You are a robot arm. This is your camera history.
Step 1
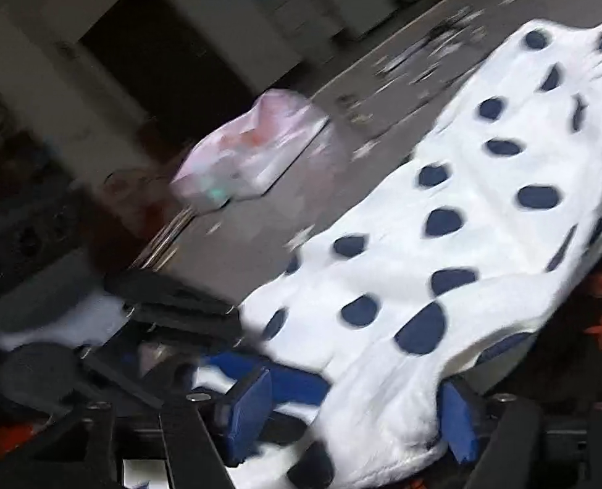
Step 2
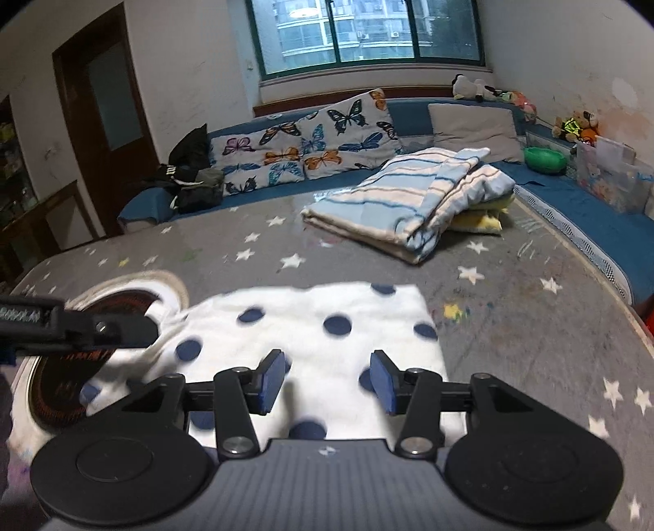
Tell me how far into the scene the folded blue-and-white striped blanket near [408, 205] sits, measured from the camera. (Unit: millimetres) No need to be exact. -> 314 mm
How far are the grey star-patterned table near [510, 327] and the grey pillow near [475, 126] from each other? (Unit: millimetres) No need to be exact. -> 1869 mm
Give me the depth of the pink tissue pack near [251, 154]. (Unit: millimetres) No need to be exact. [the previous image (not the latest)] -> 470 mm
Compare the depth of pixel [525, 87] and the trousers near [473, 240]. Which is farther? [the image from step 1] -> Pixel [525, 87]
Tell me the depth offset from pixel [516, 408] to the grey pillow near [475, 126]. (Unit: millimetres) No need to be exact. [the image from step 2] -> 1506 mm
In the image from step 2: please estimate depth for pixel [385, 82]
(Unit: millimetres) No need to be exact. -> 2095 mm
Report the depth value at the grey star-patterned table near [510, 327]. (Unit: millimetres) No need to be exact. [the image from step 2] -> 220 mm
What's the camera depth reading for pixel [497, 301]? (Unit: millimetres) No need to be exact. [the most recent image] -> 245 mm
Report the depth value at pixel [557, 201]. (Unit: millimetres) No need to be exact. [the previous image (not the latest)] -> 176 mm
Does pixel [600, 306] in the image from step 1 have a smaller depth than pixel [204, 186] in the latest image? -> Yes
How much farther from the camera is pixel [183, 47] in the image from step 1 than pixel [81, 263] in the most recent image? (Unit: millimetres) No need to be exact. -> 4048 mm
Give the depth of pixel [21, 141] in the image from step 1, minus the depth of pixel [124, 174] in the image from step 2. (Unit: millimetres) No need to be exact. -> 1676 mm
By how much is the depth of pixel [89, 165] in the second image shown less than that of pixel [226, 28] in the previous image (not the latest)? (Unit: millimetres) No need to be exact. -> 2503 mm
